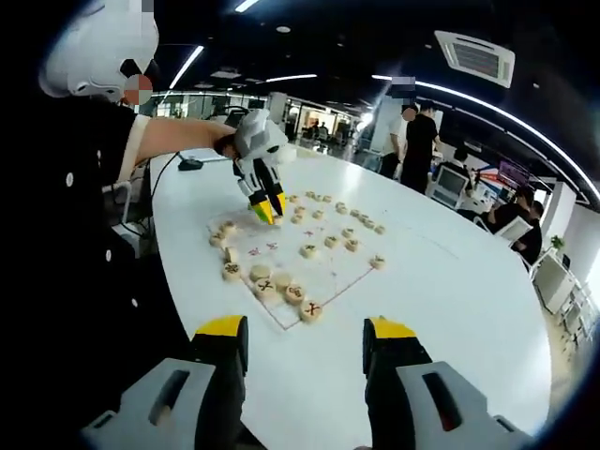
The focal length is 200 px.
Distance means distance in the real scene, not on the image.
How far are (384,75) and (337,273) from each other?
192.03 inches

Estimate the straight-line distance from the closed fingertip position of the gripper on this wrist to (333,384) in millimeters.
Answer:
105

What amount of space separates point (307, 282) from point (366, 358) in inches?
7.54

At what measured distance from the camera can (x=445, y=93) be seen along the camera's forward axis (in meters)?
2.80

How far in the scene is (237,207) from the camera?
1.408 feet

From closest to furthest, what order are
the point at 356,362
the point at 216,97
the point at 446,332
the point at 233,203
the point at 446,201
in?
1. the point at 356,362
2. the point at 446,332
3. the point at 233,203
4. the point at 446,201
5. the point at 216,97

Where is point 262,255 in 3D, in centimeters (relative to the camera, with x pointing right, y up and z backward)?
(-6.8, -4.7, -30.7)

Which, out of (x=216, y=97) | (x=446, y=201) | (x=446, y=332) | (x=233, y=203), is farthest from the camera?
(x=216, y=97)

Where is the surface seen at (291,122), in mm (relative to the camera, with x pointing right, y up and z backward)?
(-419, 2925, -5034)

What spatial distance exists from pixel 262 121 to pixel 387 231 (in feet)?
1.24

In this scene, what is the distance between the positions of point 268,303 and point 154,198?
0.42 m

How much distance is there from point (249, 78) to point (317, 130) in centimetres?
254.5

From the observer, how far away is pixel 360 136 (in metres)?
4.61

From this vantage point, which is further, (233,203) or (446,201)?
(446,201)

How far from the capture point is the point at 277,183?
1.236ft

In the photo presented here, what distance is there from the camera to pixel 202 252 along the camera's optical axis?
0.919ft

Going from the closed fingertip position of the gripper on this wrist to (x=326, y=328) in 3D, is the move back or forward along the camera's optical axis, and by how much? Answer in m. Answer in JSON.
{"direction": "forward", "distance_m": 0.083}

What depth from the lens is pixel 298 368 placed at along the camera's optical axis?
6.31 inches

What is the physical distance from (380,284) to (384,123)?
5.08 meters

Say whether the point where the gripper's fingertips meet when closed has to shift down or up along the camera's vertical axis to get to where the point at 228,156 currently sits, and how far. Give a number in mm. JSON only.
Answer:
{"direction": "up", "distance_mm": 181}

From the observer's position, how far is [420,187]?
1.91 m

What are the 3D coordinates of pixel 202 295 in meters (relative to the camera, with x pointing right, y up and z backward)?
(-0.129, -0.087, -0.213)

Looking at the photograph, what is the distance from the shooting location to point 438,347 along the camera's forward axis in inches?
7.42

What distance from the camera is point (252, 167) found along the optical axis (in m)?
0.34

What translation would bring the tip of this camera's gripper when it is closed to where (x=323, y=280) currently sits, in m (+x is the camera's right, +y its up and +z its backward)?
(0.015, -0.025, -0.156)

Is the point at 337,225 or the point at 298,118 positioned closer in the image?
the point at 337,225

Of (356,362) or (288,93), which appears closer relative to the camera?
(356,362)
